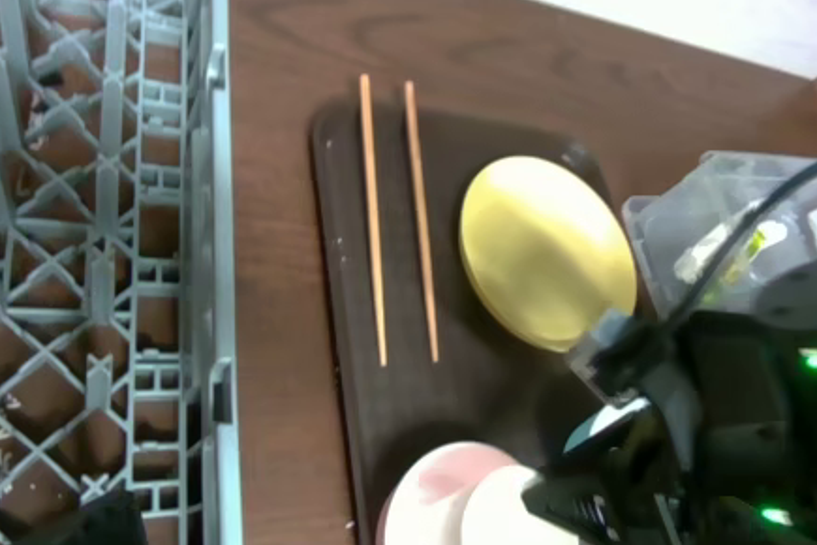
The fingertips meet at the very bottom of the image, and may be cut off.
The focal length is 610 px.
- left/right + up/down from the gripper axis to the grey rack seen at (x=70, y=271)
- left: 20.5cm / down: 6.4cm
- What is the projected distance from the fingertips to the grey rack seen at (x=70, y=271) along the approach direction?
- 25.5cm
